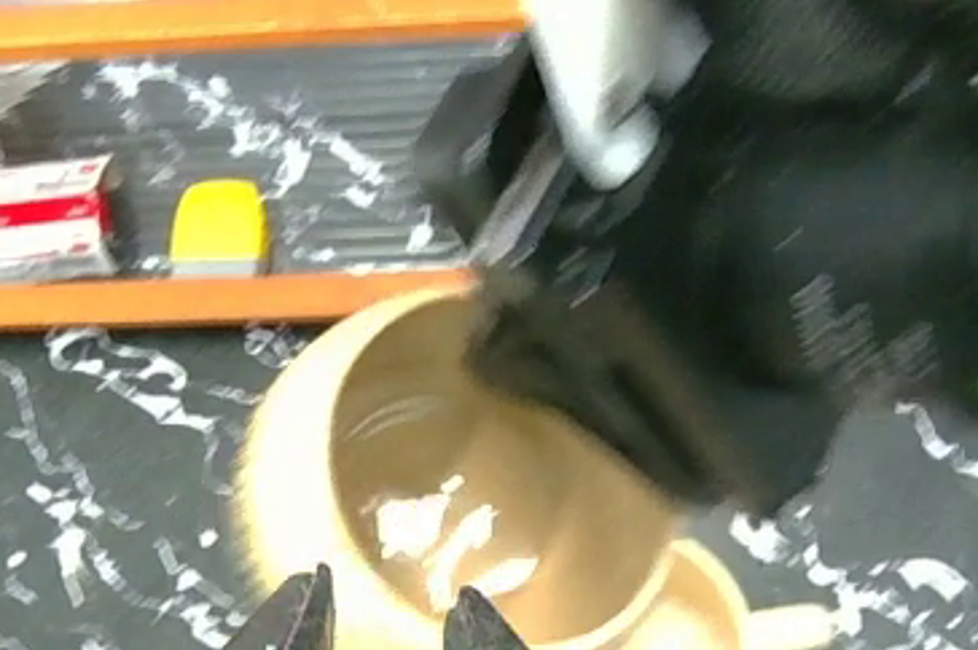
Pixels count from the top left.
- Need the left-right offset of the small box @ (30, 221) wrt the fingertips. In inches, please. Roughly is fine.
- 7 inches left
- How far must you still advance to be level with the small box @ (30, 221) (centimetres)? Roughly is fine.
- 33 centimetres
